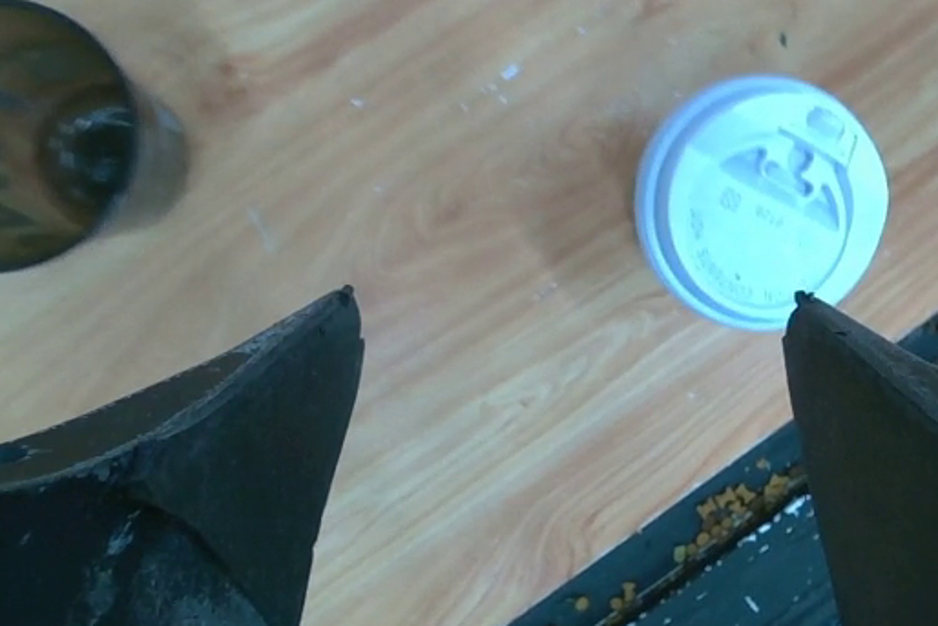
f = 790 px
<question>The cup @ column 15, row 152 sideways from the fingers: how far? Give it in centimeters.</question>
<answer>22.8 centimeters left</answer>
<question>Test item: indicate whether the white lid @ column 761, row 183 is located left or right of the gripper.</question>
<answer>right</answer>
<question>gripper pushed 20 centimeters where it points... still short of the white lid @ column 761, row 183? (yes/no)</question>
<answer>no</answer>
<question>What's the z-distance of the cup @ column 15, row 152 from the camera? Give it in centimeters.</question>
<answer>31.7 centimeters</answer>
